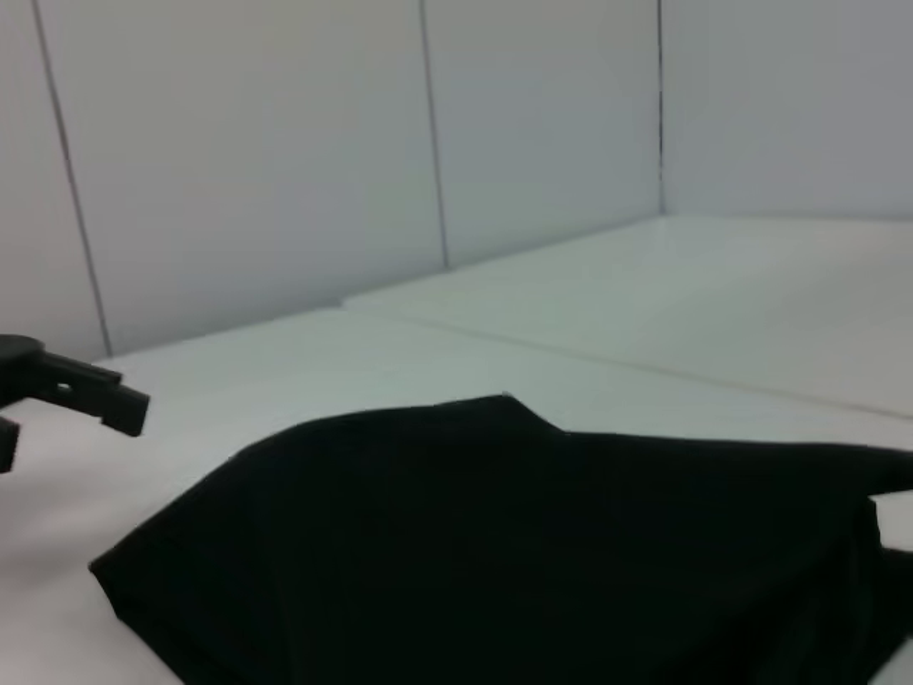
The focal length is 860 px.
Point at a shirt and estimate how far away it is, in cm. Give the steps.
Pixel: (514, 543)
Endpoints: (123, 540), (879, 540)
Span in the image = 879 - 123 = 756 px
Physical span: about 32.2 cm
Distance from the camera = focal length * physical span / span in the image = 860 * 32.2 / 756 = 36.6 cm
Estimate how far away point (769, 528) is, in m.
0.35
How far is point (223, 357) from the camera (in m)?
0.74
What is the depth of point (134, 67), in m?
0.79
